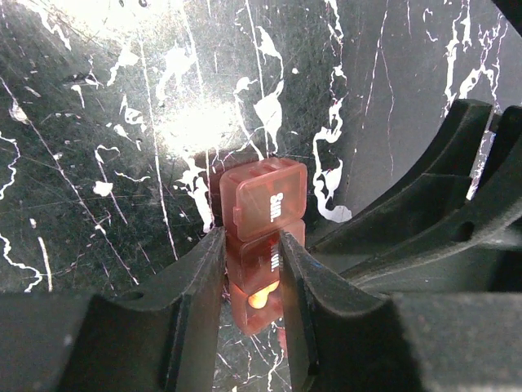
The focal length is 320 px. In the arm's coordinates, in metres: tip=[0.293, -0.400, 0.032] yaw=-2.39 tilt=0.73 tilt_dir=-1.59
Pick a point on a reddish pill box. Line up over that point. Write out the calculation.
Reddish pill box: pixel (265, 195)
Going straight down, the gripper lands at: (250, 237)
Offset right in the picture ≈ 0.003 m
Offset up in the picture ≈ 0.023 m
Picture right, in the arm's axes = (cos(yaw), sin(yaw)) = (cos(-2.39), sin(-2.39)) = (-0.731, -0.683)
Picture up, in the arm's axes = (-sin(yaw), cos(yaw)) = (0.683, -0.731)
Move = offset right × picture right + offset up × picture up = 0.003 × (-0.731, -0.683) + 0.023 × (0.683, -0.731) = (0.014, -0.019) m
New position = tip + move = (0.293, -0.400) + (0.014, -0.019) = (0.307, -0.419) m
Distance to move = √(0.014² + (-0.019)²) = 0.024 m
Lined up before the move (within 0.02 m)? 0.024 ≥ 0.02, so no
